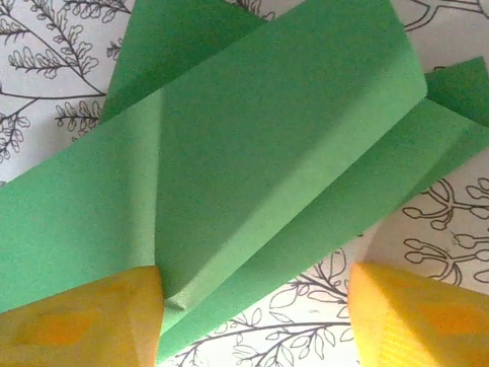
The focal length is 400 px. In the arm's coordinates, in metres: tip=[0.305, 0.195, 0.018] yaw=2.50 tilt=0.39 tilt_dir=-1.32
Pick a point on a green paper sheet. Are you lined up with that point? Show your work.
Green paper sheet: pixel (212, 163)
Spot straight below the gripper: (259, 278)
Gap right in the picture ≈ -0.006 m
Gap up in the picture ≈ 0.032 m
Picture right, in the arm's axes = (cos(yaw), sin(yaw)) = (cos(2.50), sin(2.50)) = (-0.801, 0.598)
Picture up, in the arm's axes = (-sin(yaw), cos(yaw)) = (-0.598, -0.801)
Move = gap right * picture right + gap up * picture up = -0.006 * (-0.801, 0.598) + 0.032 * (-0.598, -0.801) = (-0.014, -0.029) m
Goal = tip + move = (0.305, 0.195) + (-0.014, -0.029) = (0.291, 0.166) m
Distance to move = sqrt((-0.014)^2 + (-0.029)^2) = 0.032 m
Lined up (within 0.02 m)? 0.032 >= 0.02, so no
